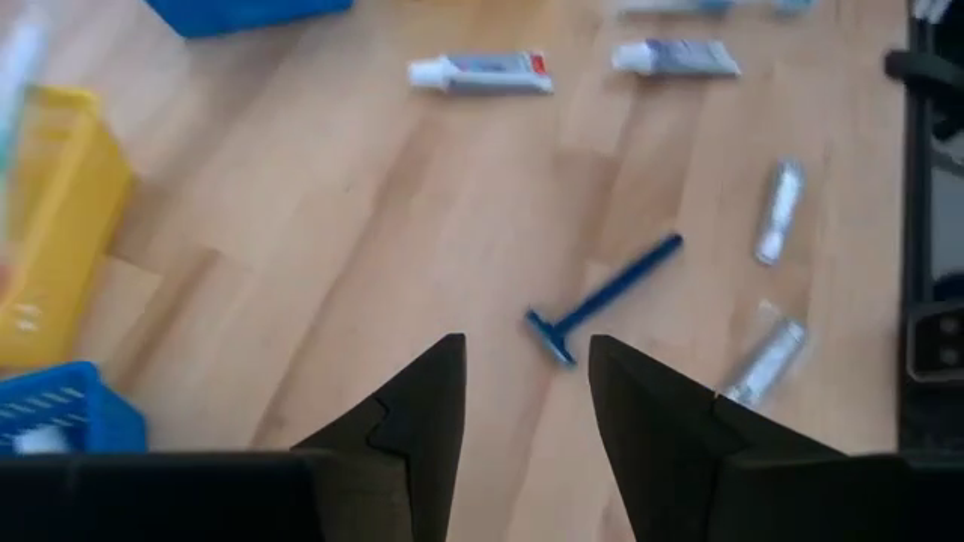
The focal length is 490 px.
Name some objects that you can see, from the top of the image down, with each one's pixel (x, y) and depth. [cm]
1. small toothpaste tube: [649, 56], 34.6 cm
2. small toothpaste tube: [497, 73], 33.7 cm
3. small toothpaste tube: [788, 179], 32.4 cm
4. yellow plastic basket: [71, 182], 24.5 cm
5. clear plastic packet: [777, 342], 28.5 cm
6. small silver tube: [767, 365], 27.7 cm
7. black plastic tray: [931, 392], 27.1 cm
8. blue plastic basket: [73, 398], 21.8 cm

